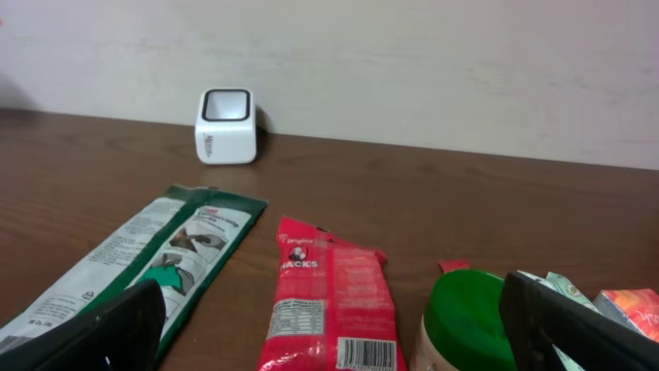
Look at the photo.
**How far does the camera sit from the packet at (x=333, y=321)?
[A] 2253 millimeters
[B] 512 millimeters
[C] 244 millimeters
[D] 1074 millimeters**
C

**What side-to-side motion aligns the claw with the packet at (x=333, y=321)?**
4 millimeters right

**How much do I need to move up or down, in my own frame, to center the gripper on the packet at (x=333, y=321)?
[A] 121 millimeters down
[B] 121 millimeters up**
A

